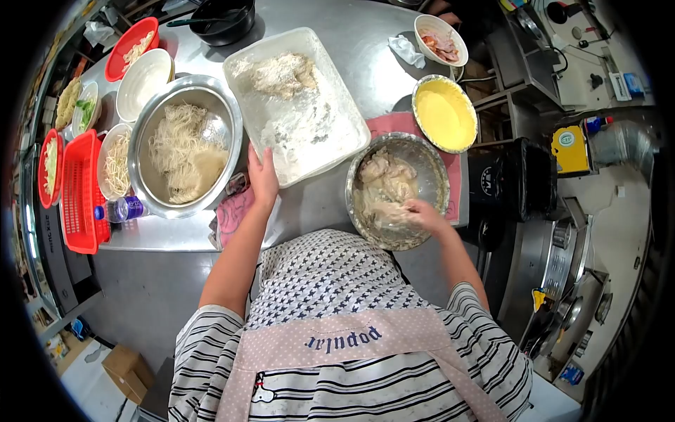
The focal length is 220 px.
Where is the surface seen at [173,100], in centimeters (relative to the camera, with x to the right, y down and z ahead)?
(-43.4, -26.6, 39.6)

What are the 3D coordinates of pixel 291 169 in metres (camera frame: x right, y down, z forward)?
(-0.117, -0.081, 0.525)

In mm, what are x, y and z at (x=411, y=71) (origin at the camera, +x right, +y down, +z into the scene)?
(236, -427, 582)

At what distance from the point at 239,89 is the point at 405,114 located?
0.484 meters

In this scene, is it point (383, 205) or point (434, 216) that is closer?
point (434, 216)

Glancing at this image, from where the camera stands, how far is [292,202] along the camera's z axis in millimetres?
559

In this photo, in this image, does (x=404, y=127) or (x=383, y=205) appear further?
(x=404, y=127)

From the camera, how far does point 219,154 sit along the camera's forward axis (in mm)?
466

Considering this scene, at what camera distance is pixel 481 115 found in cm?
132.2

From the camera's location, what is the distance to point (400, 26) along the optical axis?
0.565 meters

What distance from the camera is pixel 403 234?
564 mm

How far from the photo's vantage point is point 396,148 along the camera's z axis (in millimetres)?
560

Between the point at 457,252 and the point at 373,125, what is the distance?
1.299 feet

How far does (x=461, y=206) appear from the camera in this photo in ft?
2.144

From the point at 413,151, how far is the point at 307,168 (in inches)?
11.33

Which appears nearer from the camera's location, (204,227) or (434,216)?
(434,216)

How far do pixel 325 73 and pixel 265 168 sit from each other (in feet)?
1.028

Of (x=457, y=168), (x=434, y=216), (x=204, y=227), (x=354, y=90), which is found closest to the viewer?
(x=434, y=216)

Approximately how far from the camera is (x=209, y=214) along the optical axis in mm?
504

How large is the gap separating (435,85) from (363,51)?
0.250 m

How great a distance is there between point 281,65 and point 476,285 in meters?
0.669

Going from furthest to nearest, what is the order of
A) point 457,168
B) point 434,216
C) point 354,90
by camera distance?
point 457,168 > point 354,90 > point 434,216

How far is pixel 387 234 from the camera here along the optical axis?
563 millimetres
